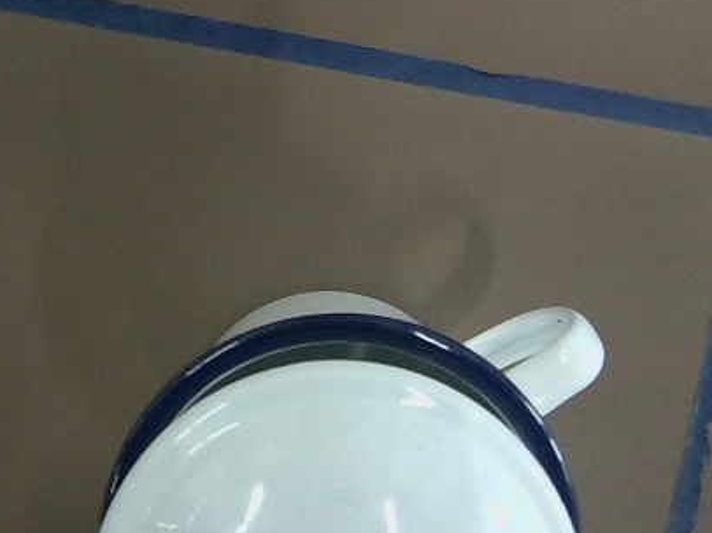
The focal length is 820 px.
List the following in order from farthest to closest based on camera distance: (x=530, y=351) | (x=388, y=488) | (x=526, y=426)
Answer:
(x=530, y=351), (x=526, y=426), (x=388, y=488)

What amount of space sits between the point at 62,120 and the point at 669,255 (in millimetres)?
212

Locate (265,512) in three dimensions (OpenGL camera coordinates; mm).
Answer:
(-17, -46, -153)

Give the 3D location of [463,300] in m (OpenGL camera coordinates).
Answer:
(0.037, -0.012, -0.284)

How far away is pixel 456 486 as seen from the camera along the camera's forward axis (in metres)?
0.157

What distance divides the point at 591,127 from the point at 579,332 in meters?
0.090

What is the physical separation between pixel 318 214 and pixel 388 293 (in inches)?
1.43

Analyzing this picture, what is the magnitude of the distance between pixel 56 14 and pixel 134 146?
0.051 metres

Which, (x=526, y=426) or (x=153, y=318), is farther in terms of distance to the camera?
(x=153, y=318)

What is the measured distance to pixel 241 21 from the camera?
273 millimetres

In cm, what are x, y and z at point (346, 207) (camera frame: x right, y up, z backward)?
(-0.3, 2.0, -28.0)

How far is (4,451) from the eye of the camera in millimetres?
281

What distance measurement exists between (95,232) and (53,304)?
0.029m

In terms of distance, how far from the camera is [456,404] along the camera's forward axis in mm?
161

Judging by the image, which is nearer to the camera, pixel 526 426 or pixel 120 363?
pixel 526 426

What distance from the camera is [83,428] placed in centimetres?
28.2

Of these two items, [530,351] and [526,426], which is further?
[530,351]

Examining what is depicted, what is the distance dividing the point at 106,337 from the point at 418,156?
0.409 ft

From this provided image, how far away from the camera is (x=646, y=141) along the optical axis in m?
0.283

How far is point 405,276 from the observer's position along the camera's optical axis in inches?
11.13

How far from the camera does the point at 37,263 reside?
27.6 centimetres

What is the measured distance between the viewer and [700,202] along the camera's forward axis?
0.285 m

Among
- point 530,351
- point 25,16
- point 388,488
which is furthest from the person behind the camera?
point 25,16
